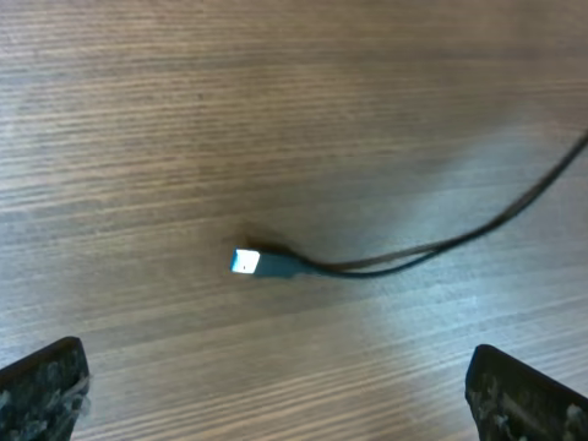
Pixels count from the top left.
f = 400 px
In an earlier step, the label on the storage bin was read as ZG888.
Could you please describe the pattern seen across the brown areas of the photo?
They have fine, streaky lines like wood grain.

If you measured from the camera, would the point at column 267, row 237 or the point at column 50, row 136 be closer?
Should be the point at column 50, row 136.

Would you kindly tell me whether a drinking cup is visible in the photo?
No, there is no drinking cup in view.

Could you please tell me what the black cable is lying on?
On a brown tabletop

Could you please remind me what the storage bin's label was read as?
ZG888

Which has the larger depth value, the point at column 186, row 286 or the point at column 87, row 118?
The point at column 186, row 286, it's more distant.

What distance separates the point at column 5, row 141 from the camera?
Approximately 6.2 in.

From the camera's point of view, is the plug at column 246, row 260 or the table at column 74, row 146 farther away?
Farther: the plug

